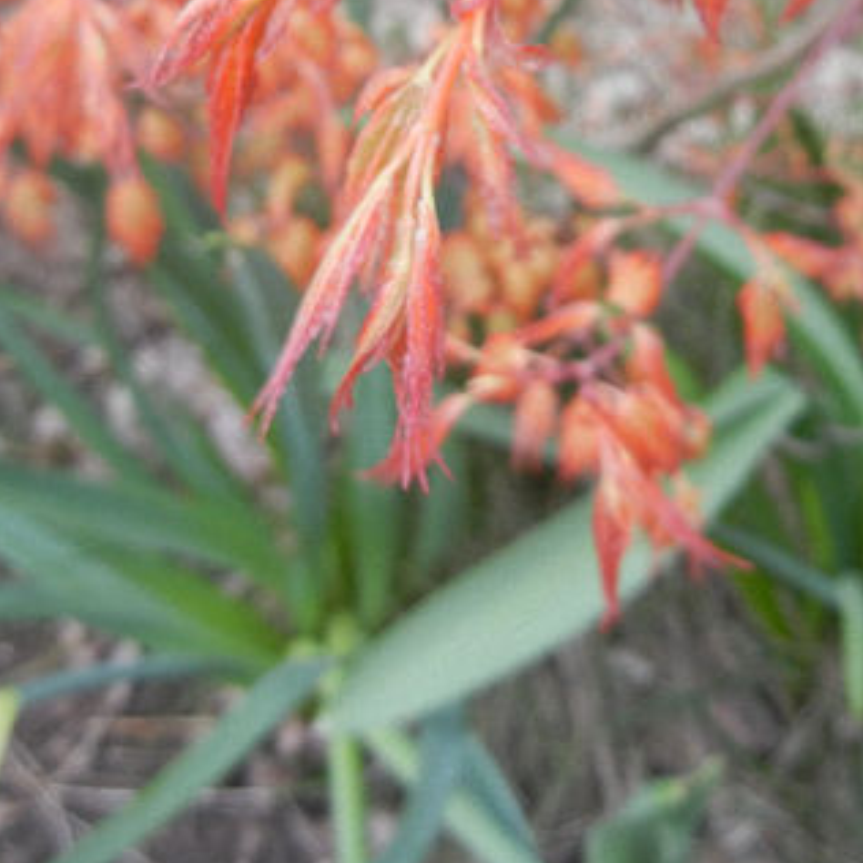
Operator: Say how much deeper the spot at pixel [738, 634] sits than the blurred green leaf near [536, 585]. (in mm) Digits only.
Robot: 119
Operator: Work out how far the spot at pixel [678, 640] is from the camera's viewpoint. (in mm) Digits only.
Robot: 593
Operator: For this image, is the camera closer to the spot at pixel [684, 320] or not, when compared with the spot at pixel [211, 34]? Answer yes or no.
Robot: no
Operator: If you stretched a string from the blurred green leaf near [536, 585] straight to the spot at pixel [684, 320], how long would it be, in mm? Digits only.
Robot: 170
